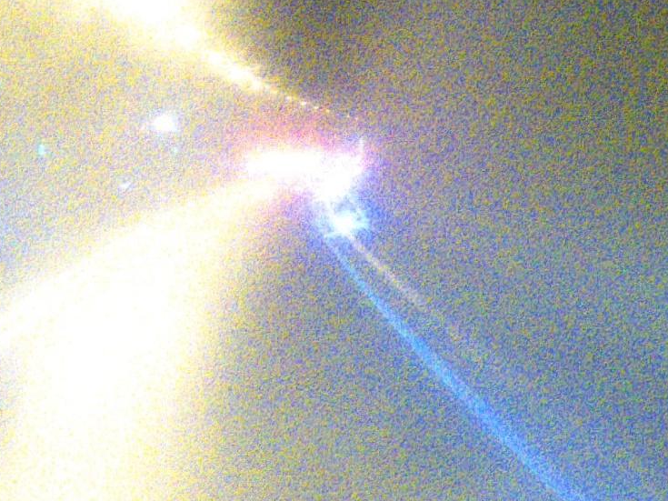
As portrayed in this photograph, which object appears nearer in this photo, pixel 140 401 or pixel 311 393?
pixel 140 401

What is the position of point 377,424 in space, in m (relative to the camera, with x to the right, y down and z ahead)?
(0.24, 0.95, 8.60)

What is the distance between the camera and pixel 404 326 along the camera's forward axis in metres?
13.4

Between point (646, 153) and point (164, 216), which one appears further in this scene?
point (164, 216)

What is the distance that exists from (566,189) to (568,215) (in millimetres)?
306

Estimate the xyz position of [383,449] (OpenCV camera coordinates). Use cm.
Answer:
(25, 98, 772)

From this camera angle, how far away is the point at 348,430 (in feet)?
27.6

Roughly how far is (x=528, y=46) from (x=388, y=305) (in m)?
3.64

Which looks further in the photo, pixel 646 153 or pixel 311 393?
pixel 646 153

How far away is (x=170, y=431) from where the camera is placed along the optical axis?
8168 millimetres

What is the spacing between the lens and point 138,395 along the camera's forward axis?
9.13 m

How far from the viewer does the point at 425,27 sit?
25.9 metres

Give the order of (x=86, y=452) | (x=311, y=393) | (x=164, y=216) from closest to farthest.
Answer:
(x=86, y=452) < (x=311, y=393) < (x=164, y=216)

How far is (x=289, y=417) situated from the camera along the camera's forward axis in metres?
8.58

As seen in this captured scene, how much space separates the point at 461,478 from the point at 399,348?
15.3ft

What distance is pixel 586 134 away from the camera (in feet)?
44.9

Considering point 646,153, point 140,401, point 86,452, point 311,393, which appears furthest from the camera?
point 646,153

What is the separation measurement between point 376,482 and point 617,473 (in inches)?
44.8

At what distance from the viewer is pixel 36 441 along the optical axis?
758 cm

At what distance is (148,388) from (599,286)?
209 inches

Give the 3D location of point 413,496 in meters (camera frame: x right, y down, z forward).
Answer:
(0.36, 1.07, 6.86)

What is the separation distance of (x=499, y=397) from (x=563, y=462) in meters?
1.61

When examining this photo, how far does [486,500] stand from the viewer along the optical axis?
22.2 ft
